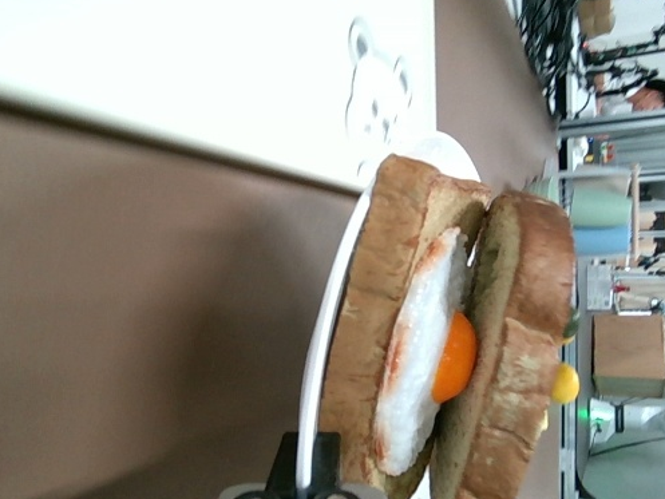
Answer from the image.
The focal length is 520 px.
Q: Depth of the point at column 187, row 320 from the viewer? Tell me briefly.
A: It's 19.6 centimetres away.
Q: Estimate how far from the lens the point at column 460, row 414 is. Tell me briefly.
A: Around 17.5 centimetres.
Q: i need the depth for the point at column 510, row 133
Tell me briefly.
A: The point at column 510, row 133 sits about 77.2 centimetres away.
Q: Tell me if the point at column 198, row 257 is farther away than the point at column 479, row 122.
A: no
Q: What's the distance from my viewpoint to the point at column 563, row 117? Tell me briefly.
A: I'd say 135.0 centimetres.
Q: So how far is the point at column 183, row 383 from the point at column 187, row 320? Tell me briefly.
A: Looks like 2.3 centimetres.
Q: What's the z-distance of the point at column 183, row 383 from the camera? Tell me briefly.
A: It's 19.3 centimetres away.
